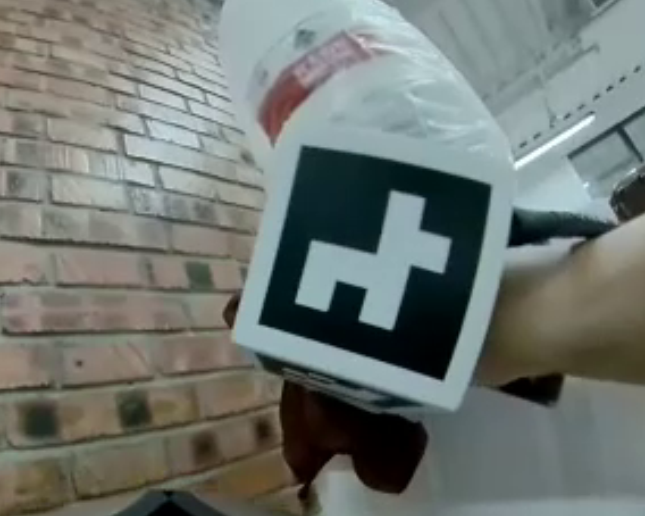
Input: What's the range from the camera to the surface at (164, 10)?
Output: about 0.936 meters
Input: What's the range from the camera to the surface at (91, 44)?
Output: about 0.576 meters
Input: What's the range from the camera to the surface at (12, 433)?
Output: about 0.194 meters
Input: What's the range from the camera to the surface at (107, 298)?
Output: about 0.345 meters
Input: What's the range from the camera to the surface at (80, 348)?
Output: about 0.289 meters
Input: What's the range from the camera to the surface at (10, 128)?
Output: about 0.340 meters
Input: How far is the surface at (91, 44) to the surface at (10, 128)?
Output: about 0.361 meters
